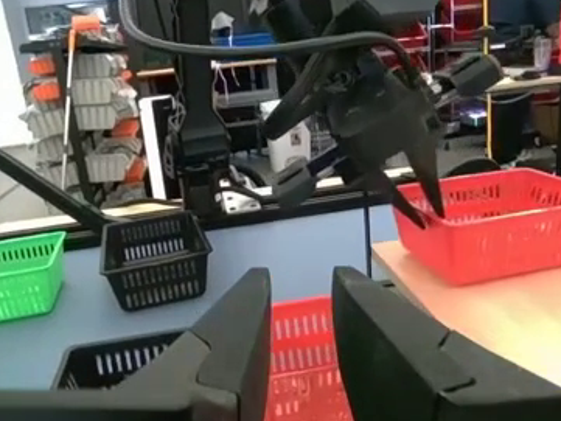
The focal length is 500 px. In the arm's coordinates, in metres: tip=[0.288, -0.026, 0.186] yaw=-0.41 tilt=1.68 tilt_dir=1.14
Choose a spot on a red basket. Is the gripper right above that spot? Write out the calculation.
Red basket: pixel (522, 226)
Spot straight below the gripper: below the image
Gap right in the image: about 0.187 m
Gap up in the image: about 0.263 m
Image right, in the arm's axes = (cos(yaw), sin(yaw)) = (cos(-0.41), sin(-0.41)) = (0.917, -0.399)
Image up, in the arm's axes = (-sin(yaw), cos(yaw)) = (0.399, 0.917)
Move = gap right * image right + gap up * image up = 0.187 * (0.917, -0.399) + 0.263 * (0.399, 0.917) = (0.276, 0.167) m
Target = tip + move = (0.288, -0.026) + (0.276, 0.167) = (0.564, 0.141) m
Length of the move = sqrt(0.276^2 + 0.167^2) = 0.323 m
Lined up (within 0.02 m)? 0.323 >= 0.02, so no
